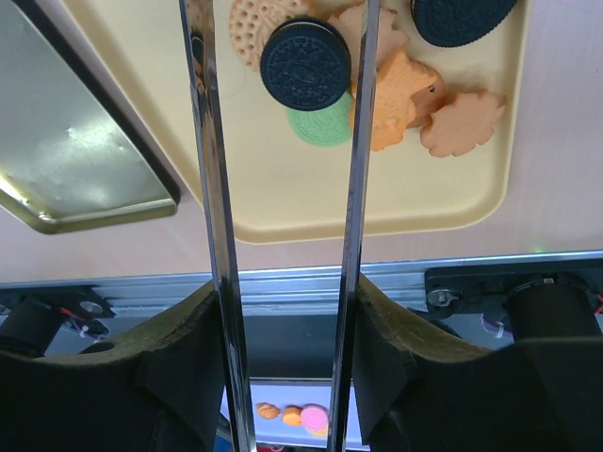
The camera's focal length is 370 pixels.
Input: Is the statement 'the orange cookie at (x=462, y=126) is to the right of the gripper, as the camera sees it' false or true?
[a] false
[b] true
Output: [b] true
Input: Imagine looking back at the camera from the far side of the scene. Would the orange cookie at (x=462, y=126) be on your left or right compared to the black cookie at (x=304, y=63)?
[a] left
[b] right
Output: [a] left
